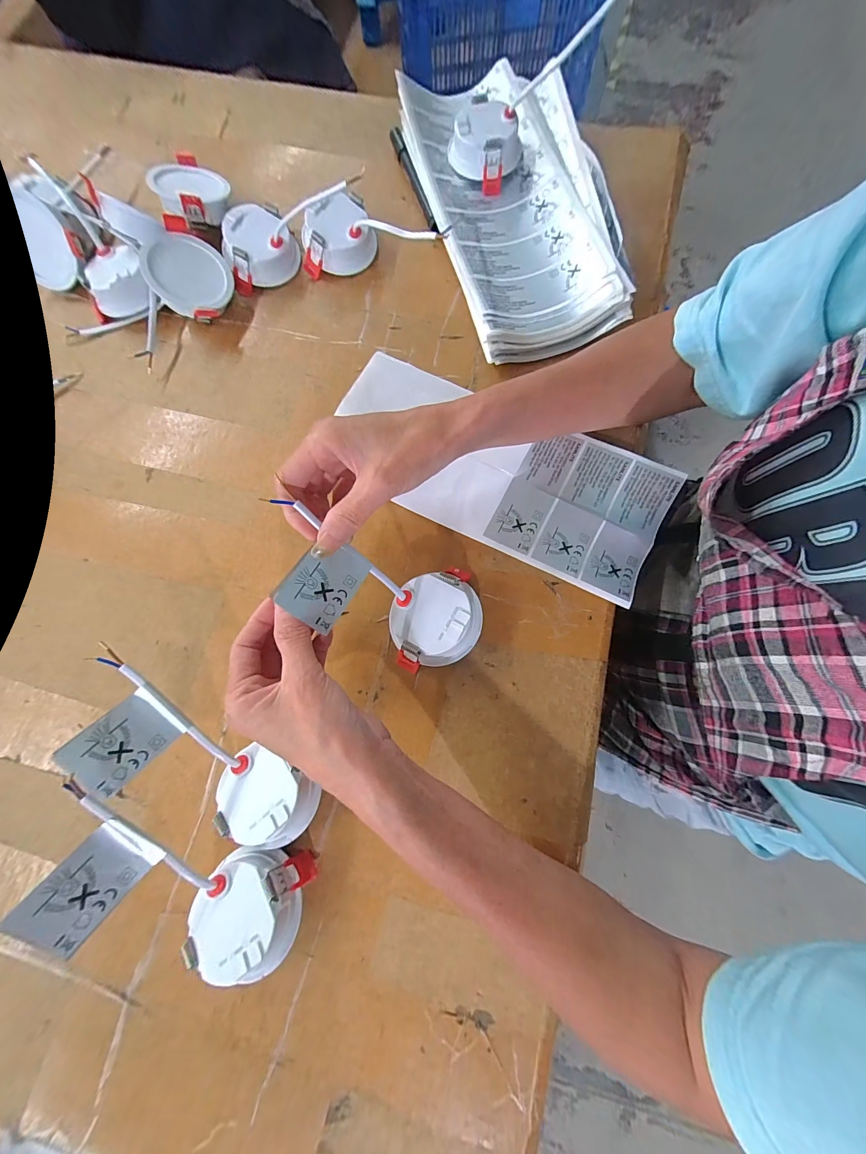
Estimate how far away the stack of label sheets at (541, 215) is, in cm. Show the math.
Opposite edges: (477, 83), (571, 352)
True size ≈ 27.8 cm
Size in the image = sqrt((571 - 477)^2 + (352 - 83)^2) = 285 px
Focal length ≈ 370 px
Depth = focal length * true size / size in the image = 370 * 27.8 / 285 = 36.1 cm
